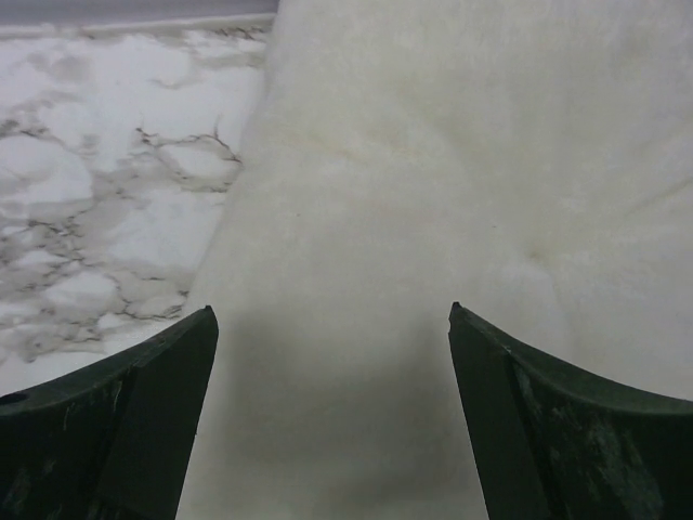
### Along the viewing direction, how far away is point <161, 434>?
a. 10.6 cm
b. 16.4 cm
a

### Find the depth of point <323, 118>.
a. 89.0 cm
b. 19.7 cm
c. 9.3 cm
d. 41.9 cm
b

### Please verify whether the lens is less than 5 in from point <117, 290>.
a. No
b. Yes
a

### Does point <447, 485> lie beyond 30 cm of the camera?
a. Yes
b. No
b

